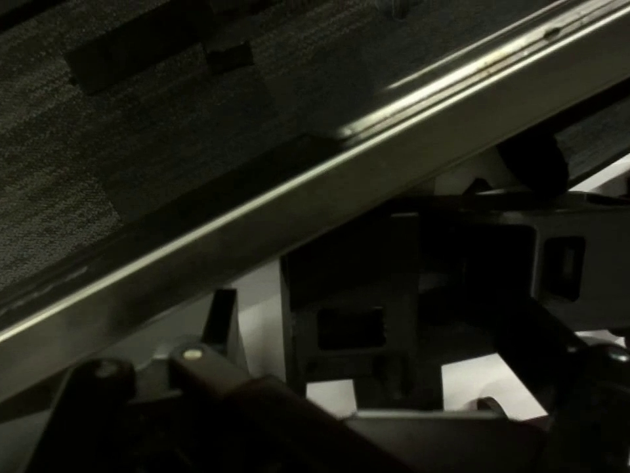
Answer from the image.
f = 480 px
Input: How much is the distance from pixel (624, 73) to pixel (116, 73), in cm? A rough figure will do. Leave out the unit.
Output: 81
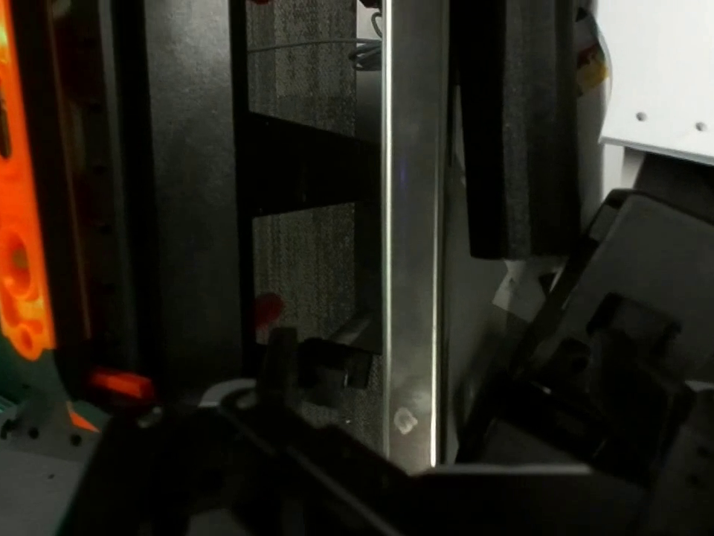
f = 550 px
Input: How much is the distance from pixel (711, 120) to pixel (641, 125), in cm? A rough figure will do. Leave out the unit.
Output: 2
